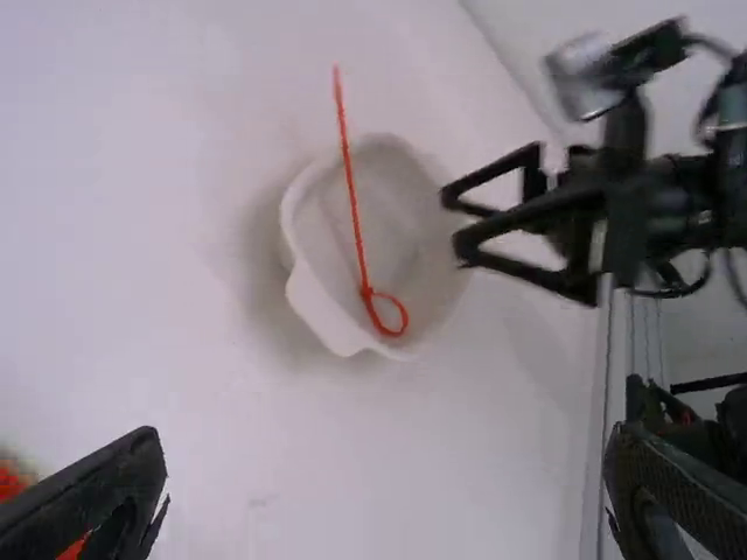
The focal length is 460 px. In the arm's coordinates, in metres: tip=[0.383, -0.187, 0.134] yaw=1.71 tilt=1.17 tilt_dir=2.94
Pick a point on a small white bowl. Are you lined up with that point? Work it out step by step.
Small white bowl: pixel (405, 224)
Where the gripper would land if it went straight down: (158, 523)
Error right in the image ≈ 0.147 m
Error up in the image ≈ 0.252 m
Image right, in the arm's axes = (cos(yaw), sin(yaw)) = (cos(1.71), sin(1.71)) = (-0.139, 0.990)
Image up, in the arm's axes = (-sin(yaw), cos(yaw)) = (-0.990, -0.139)
Move = error right × image right + error up × image up = 0.147 × (-0.139, 0.990) + 0.252 × (-0.990, -0.139) = (-0.270, 0.111) m
Goal = tip + move = (0.383, -0.187) + (-0.270, 0.111) = (0.113, -0.076) m
Length of the move = √((-0.270)² + 0.111²) = 0.292 m
Lined up (within 0.02 m)? 0.292 ≥ 0.02, so no
